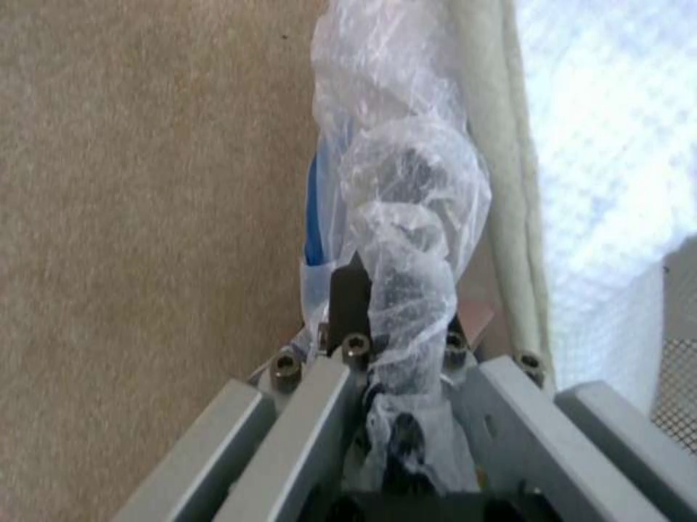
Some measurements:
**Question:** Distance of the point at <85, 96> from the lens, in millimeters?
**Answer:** 303 mm

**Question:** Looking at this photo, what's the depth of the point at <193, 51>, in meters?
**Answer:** 0.337 m

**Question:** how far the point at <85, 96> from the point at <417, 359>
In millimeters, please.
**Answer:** 346 mm

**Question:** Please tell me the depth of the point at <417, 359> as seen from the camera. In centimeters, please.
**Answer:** 9.9 cm

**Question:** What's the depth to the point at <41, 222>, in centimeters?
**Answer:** 28.6 cm

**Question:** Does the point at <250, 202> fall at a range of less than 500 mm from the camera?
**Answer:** yes

